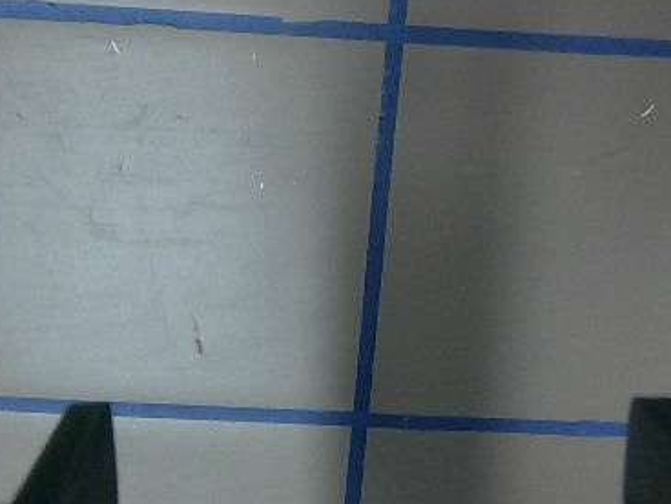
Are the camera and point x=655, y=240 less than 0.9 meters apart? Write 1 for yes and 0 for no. 1
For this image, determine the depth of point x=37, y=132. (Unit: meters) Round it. The depth is 0.47 meters.
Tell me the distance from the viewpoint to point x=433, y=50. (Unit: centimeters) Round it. Its depth is about 47 centimeters.
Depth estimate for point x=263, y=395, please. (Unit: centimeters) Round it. Roughly 53 centimeters from the viewpoint.
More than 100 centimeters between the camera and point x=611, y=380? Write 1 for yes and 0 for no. 0
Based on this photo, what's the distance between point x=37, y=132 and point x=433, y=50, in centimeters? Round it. Around 23 centimeters, point to point.
